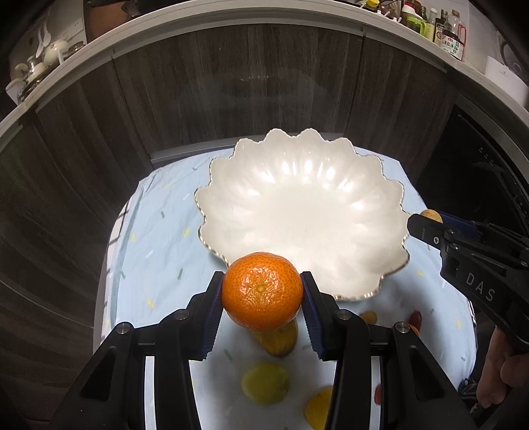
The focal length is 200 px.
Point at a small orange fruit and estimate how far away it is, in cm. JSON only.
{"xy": [261, 284], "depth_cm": 9.3}
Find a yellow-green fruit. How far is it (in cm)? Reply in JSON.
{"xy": [265, 382], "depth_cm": 14.1}
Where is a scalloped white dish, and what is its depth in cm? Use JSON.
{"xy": [302, 197], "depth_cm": 30.9}
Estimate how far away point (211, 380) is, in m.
0.169
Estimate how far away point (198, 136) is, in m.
0.485
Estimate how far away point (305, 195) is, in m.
0.312
